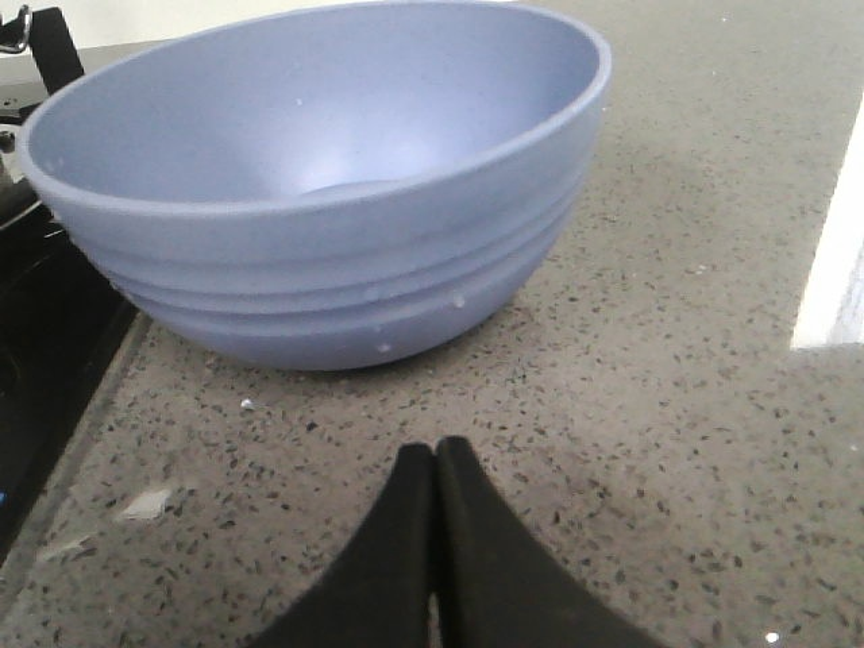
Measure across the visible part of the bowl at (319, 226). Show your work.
Physical size ~ 11.6 cm
Edge pixels: (59, 219), (589, 158)
Size in pixels = sqrt((589 - 59)**2 + (219 - 158)**2) = 533 px
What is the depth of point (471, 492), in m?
0.093
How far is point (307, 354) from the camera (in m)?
0.153
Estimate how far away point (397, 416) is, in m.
0.176
